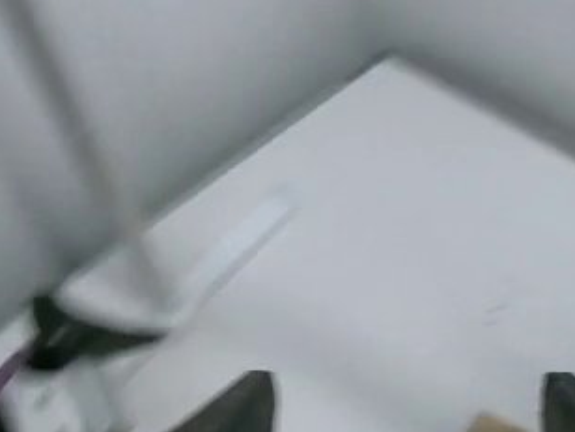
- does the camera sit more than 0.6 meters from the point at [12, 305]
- yep
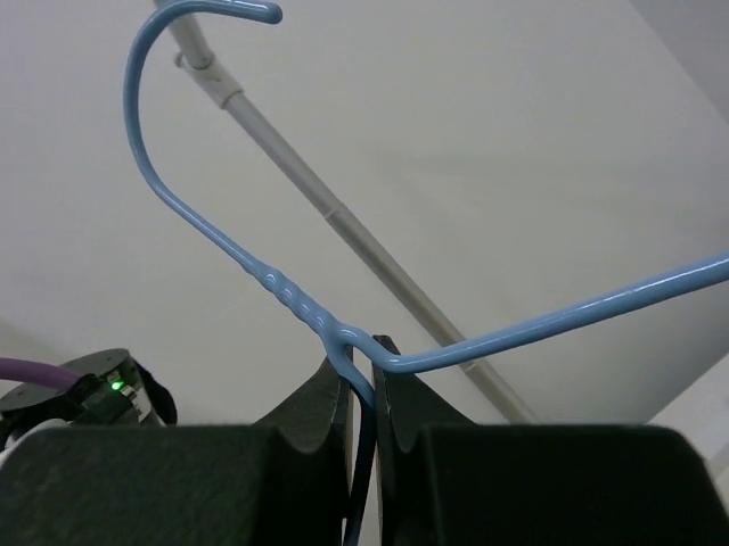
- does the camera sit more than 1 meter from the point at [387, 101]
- nope
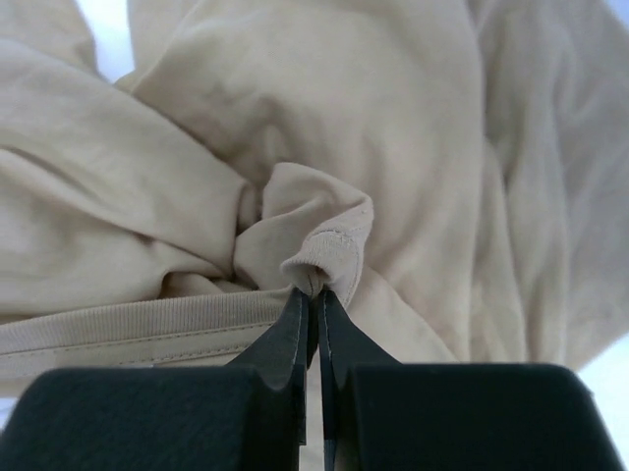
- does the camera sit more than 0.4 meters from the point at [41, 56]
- nope
